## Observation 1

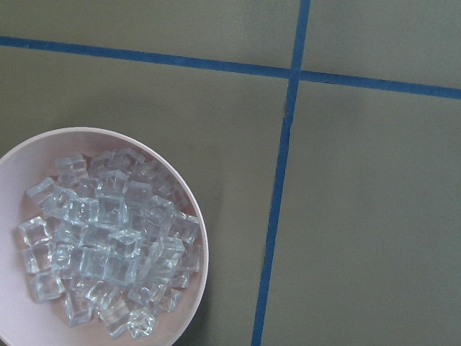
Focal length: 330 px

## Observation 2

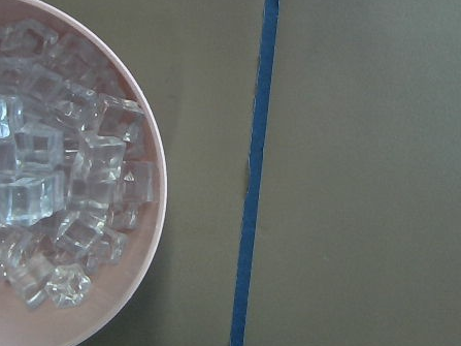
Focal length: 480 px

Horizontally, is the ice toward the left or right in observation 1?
left
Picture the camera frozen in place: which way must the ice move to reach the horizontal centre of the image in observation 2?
right
